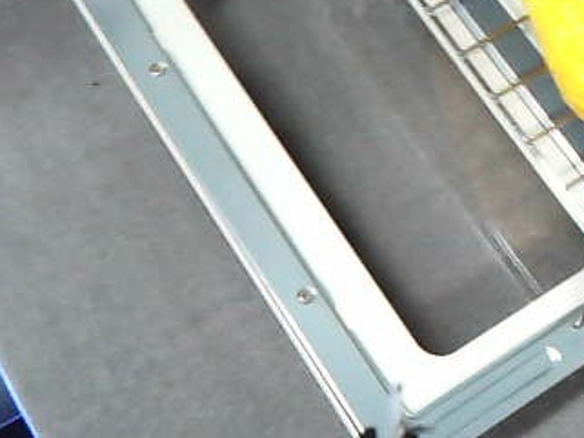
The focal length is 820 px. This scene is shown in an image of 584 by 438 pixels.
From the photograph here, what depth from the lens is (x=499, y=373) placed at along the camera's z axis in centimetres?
32.3

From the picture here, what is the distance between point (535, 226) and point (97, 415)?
214 mm

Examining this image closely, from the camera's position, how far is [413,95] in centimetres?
40.5

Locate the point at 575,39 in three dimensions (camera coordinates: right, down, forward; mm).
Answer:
(101, -65, 291)

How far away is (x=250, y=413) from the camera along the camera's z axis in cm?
35.1

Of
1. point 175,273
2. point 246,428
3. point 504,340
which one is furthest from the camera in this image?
point 175,273

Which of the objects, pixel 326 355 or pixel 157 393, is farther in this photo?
pixel 157 393

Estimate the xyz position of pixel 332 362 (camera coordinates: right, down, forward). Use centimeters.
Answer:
(1.6, 5.7, 32.4)

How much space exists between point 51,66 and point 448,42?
18.8cm

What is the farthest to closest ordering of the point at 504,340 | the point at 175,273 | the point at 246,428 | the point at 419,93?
the point at 419,93 > the point at 175,273 > the point at 246,428 > the point at 504,340

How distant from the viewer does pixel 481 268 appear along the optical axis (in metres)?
0.372

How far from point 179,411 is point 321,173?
4.99 inches

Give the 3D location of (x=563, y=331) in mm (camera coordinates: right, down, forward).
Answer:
(112, 46, 328)

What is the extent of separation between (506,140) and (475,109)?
0.86 inches

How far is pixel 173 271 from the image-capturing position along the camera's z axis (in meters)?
0.376

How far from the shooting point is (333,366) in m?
0.323

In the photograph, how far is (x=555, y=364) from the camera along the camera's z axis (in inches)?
12.90

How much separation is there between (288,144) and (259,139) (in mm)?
40

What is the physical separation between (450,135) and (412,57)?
0.151 feet

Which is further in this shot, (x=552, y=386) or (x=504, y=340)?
(x=552, y=386)

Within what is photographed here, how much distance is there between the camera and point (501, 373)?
0.323 meters

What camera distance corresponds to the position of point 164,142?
399 mm
